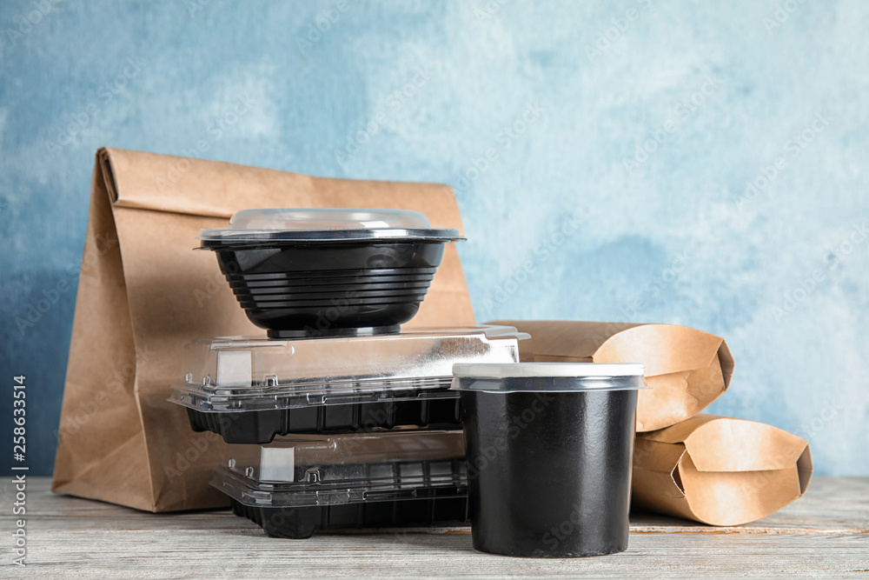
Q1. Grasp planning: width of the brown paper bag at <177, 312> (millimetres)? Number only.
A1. 251

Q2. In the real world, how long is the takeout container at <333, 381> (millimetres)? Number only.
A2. 194

